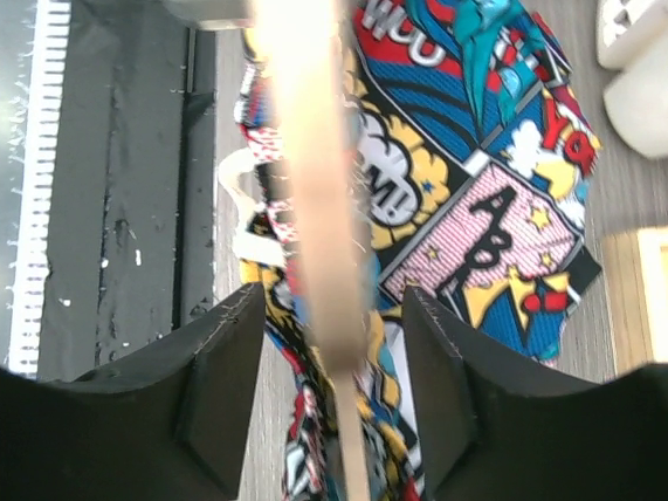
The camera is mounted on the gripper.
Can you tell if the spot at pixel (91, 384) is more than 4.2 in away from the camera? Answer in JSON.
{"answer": false}
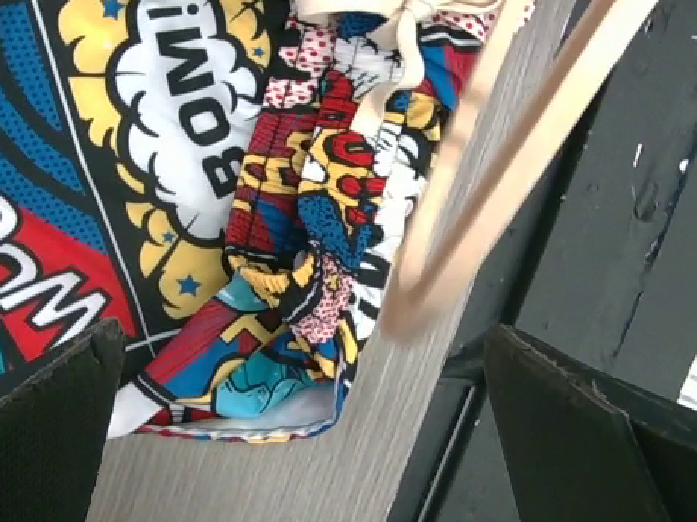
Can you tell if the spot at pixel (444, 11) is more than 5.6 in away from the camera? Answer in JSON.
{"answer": true}
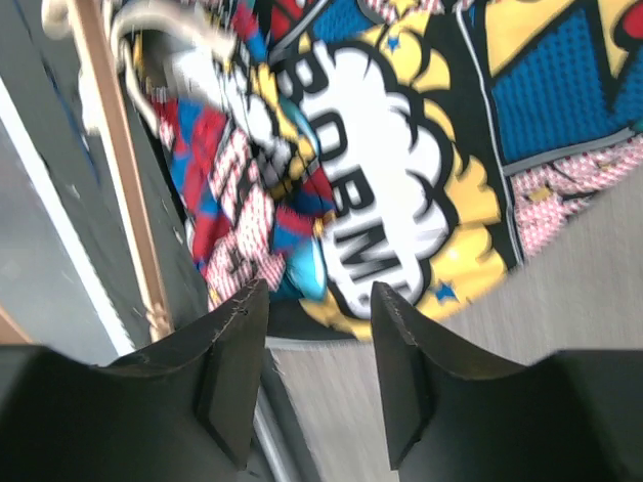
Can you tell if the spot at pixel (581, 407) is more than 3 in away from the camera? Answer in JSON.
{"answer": false}
